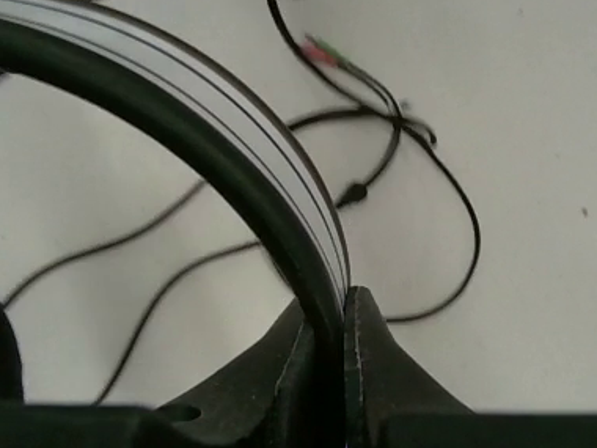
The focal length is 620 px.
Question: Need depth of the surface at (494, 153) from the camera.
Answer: 0.533 meters

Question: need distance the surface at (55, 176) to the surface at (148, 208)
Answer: 0.074 meters

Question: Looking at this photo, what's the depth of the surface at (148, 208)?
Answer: 0.490 meters

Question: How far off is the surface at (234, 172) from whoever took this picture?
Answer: 0.102 meters

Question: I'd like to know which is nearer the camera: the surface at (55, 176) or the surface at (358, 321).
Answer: the surface at (358, 321)

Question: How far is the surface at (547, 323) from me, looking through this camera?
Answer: 0.488 meters

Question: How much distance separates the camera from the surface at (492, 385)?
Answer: 0.468 meters

